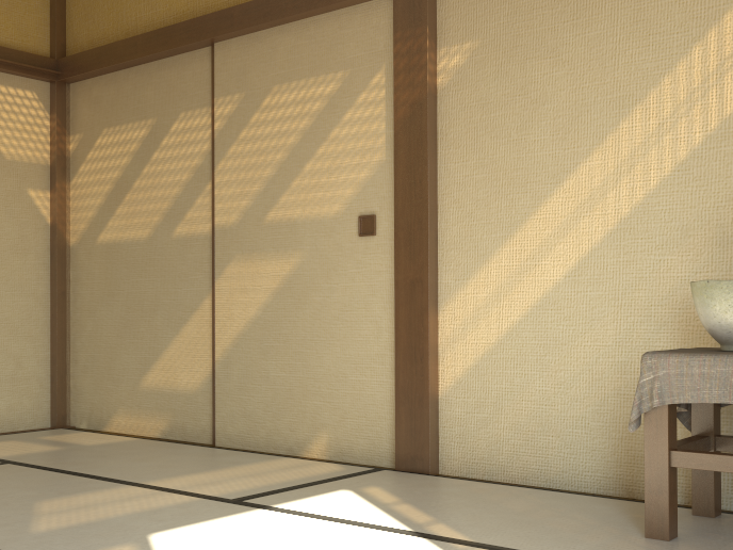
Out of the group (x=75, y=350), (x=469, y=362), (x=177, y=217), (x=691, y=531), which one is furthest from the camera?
(x=75, y=350)

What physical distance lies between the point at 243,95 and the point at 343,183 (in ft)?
2.87

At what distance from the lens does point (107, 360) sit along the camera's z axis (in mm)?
5794

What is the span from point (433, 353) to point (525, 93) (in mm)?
1197

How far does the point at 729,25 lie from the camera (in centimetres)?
358

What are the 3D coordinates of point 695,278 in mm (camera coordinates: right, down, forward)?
(1231, 16, 3618)

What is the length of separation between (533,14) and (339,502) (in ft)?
7.14

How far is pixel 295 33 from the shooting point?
4883 mm

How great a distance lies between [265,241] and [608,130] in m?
1.91

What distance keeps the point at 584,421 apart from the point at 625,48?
149cm

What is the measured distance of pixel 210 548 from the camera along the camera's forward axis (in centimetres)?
285

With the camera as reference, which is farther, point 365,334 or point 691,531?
point 365,334

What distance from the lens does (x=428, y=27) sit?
4303mm

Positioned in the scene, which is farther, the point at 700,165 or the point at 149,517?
the point at 700,165

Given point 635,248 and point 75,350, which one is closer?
point 635,248

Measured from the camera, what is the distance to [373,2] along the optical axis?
458 centimetres

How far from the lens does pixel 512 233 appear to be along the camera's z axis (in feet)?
13.4

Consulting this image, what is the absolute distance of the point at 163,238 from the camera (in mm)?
5501

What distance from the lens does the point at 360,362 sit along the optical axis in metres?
4.57

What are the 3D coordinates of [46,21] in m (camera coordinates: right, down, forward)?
(-2.07, -1.63, 6.05)

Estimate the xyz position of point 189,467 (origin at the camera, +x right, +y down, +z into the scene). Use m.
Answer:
(-0.83, 0.90, 4.37)

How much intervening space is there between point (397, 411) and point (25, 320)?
278 centimetres

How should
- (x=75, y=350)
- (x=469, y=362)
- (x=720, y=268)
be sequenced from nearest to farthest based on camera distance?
(x=720, y=268) < (x=469, y=362) < (x=75, y=350)
